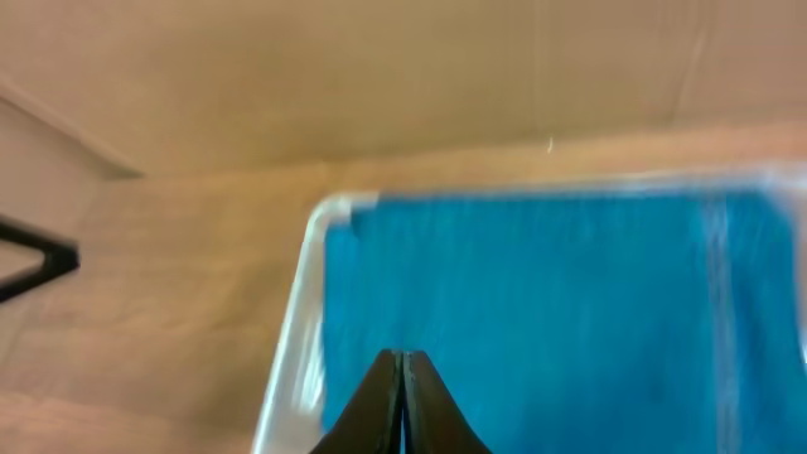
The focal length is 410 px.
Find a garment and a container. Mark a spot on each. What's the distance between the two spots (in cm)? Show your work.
Garment: at (564, 295), depth ≈ 29.0 cm
Container: at (290, 430), depth ≈ 32.7 cm
Gap across the image ≈ 23.5 cm
Depth gap = 32.7 - 29.0 = 3.7 cm
Straight-line distance = √(gap across the image² + depth gap²) = √(23.5² + 3.7²) = 23.8 cm
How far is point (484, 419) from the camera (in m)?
0.262
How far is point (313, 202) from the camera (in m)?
0.587
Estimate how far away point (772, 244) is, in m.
0.258
